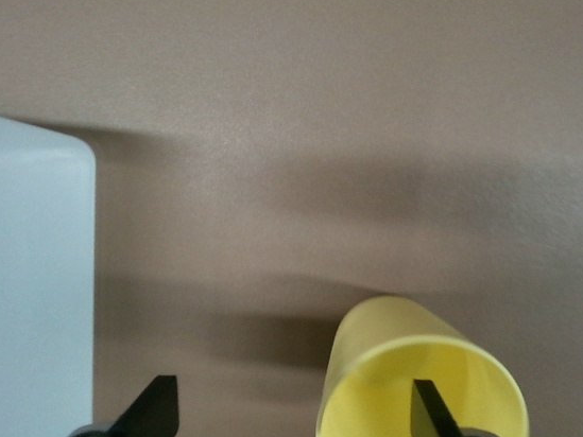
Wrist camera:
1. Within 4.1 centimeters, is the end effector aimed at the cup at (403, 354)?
no
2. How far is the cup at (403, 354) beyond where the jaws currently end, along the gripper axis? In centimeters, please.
approx. 6.5 centimeters
